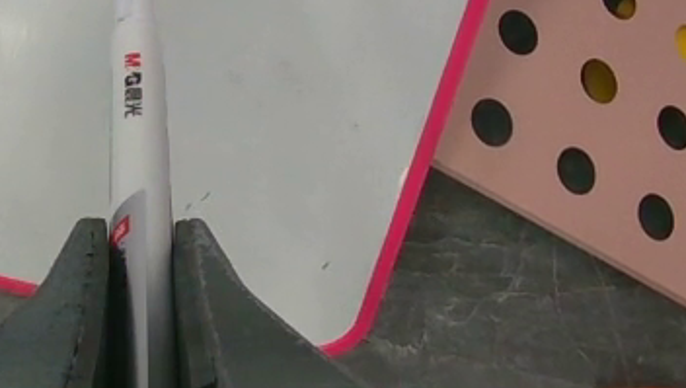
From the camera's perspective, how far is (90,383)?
79mm

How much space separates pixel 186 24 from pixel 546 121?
16.1 centimetres

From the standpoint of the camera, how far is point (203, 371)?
0.270 ft

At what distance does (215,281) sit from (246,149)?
19.0 cm

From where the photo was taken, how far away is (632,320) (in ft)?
1.345

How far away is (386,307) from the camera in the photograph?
1.261 feet

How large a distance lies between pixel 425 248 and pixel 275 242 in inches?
3.97

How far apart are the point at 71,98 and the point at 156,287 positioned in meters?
0.185

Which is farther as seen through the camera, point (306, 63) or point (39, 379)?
point (306, 63)

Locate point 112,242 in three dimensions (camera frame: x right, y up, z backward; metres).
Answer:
(-0.035, -0.008, -0.124)

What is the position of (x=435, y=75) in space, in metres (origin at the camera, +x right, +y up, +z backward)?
(0.028, 0.039, -0.284)

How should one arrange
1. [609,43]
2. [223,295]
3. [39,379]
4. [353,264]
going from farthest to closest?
1. [609,43]
2. [353,264]
3. [223,295]
4. [39,379]

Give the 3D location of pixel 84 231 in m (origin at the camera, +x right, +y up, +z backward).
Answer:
(-0.040, -0.006, -0.127)

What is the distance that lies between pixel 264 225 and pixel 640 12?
202 mm

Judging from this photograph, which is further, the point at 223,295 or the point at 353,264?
the point at 353,264

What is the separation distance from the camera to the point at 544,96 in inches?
14.34

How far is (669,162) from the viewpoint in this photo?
15.45 inches

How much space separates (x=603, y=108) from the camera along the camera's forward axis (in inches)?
14.92

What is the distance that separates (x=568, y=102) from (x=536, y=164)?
3.3 centimetres

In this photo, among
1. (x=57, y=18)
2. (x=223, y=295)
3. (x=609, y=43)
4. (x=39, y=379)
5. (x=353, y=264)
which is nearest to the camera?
(x=39, y=379)

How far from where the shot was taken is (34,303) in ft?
0.320

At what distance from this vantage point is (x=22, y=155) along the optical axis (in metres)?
0.295
